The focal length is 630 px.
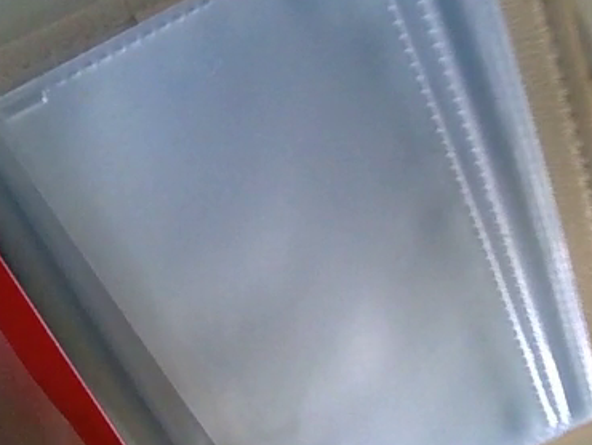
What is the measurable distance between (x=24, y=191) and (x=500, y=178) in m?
0.072

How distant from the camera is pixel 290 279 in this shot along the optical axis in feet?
0.310

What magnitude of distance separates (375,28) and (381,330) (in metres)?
0.046

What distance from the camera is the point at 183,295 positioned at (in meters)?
0.091

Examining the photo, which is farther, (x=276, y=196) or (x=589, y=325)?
(x=589, y=325)

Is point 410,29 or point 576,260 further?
point 576,260

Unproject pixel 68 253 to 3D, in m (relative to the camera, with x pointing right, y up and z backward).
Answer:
(-0.032, -0.004, -0.086)

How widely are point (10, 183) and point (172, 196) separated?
0.073 feet

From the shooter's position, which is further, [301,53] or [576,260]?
[576,260]

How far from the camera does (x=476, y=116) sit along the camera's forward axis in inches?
3.85

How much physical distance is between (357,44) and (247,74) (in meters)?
0.016

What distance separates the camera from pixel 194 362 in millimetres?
94

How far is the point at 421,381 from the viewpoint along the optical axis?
105 millimetres

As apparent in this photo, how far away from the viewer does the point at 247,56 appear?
3.38 inches

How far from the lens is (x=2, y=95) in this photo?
8.4 cm

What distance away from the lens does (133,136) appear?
3.31 inches

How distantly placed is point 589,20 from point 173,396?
8.9cm

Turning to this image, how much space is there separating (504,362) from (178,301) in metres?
0.058

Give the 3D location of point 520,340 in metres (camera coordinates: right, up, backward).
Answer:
(0.039, -0.021, -0.109)

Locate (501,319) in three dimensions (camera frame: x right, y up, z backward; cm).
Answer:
(3.5, -1.7, -10.7)

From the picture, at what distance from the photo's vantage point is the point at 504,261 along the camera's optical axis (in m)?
0.105
